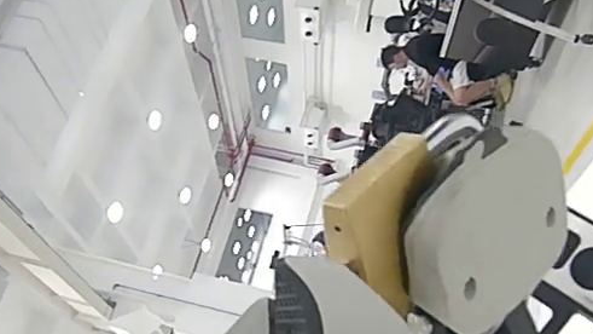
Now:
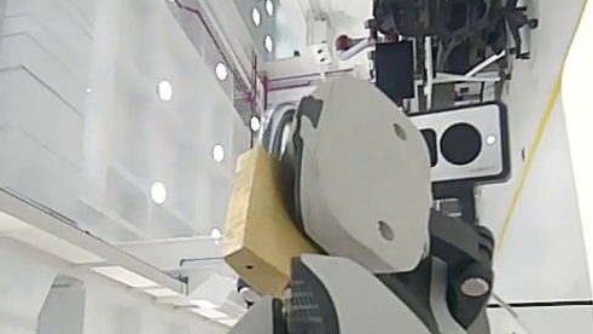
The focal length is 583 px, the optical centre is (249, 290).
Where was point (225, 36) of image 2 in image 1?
[227, 91]
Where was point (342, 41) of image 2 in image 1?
[334, 133]
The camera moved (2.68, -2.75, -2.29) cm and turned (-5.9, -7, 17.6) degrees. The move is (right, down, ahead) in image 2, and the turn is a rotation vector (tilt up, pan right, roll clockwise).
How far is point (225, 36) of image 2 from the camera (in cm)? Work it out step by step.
In image 1: (227, 91)
Lens distortion: small
Corrected for the turn = (227, 91) rotated by (5.9, 7, -17.6) degrees = (227, 29)
Parallax in y = 29 - 36 = -7 px, too small to triangulate
Depth ≈ 720.0 cm
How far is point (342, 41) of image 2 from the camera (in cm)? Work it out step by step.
In image 1: (334, 133)
Lens distortion: small
Corrected for the turn = (334, 133) rotated by (5.9, 7, -17.6) degrees = (347, 32)
Parallax in y = 32 - 41 = -9 px, too small to triangulate
Depth ≈ 672.4 cm
